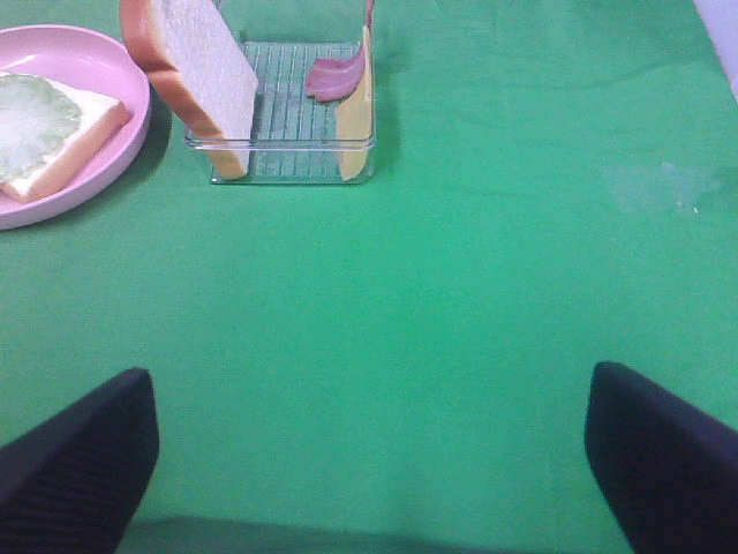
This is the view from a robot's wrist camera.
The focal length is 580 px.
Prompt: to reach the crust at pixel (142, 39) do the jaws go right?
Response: Nope

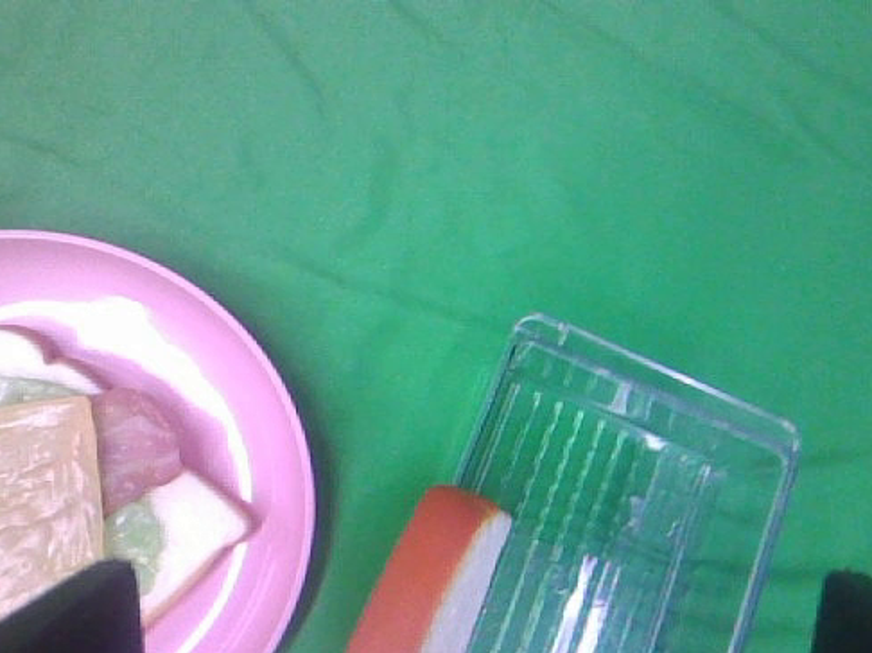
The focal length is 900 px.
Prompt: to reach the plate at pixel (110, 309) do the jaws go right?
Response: Nope

